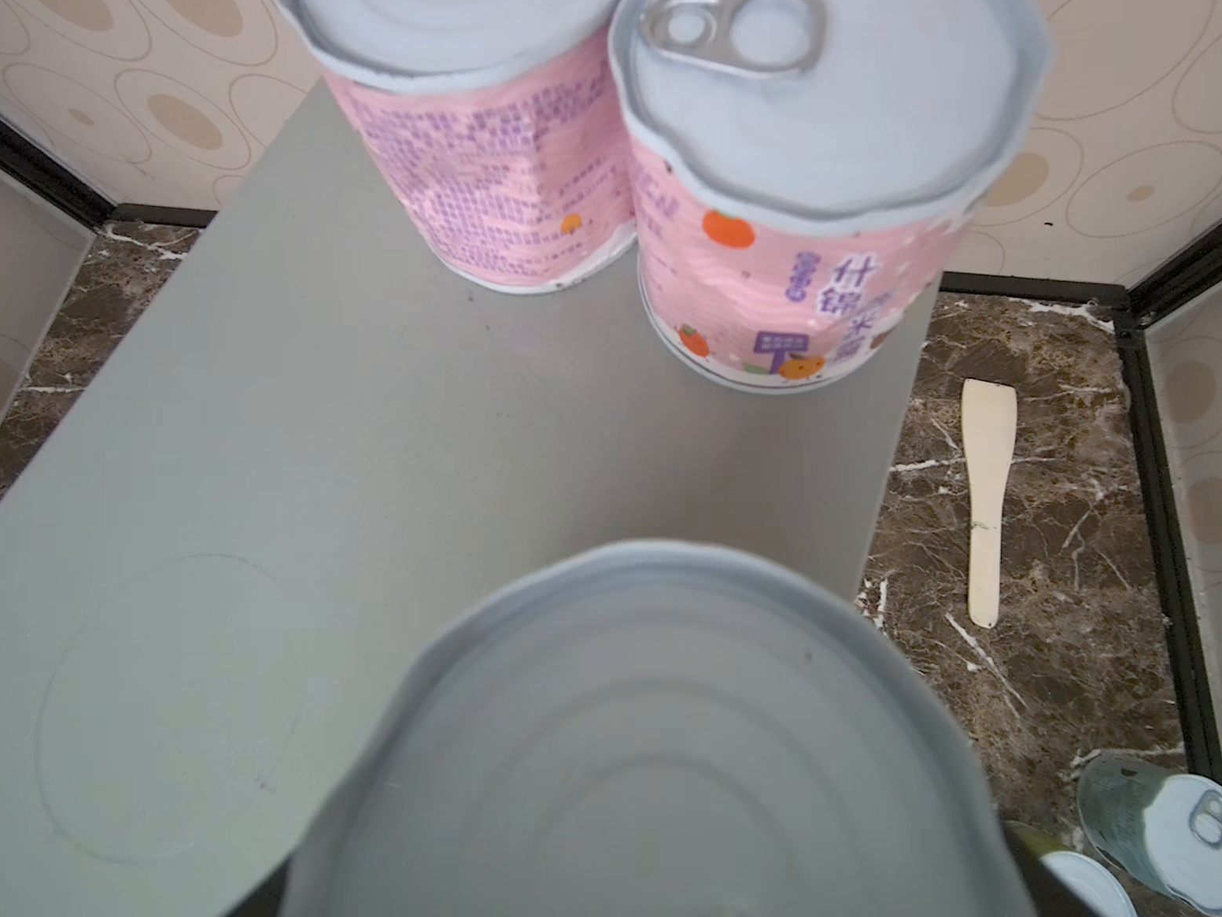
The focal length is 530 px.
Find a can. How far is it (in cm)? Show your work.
Position in the image: (830, 101)
Edge pixels: (633, 182), (994, 182)
Apparent span = 994 - 633 = 361 px
Real span ~ 6.0 cm
Distance from the camera = focal length * real span / apparent span = 530 * 6.0 / 361 = 8.8 cm
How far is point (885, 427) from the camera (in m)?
0.136
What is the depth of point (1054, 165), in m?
0.453
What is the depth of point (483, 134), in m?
0.106
